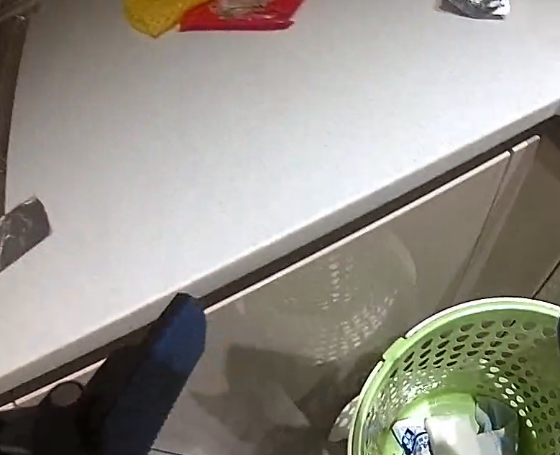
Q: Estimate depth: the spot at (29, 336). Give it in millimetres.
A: Around 237 mm.
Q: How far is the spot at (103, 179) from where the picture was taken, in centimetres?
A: Around 30 cm.
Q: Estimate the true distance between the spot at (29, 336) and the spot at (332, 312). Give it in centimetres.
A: Around 25 cm.
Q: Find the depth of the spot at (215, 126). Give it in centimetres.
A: Around 31 cm.
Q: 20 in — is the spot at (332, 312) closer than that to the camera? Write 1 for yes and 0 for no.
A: 1
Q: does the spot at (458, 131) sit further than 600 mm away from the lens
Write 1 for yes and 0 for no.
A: 0
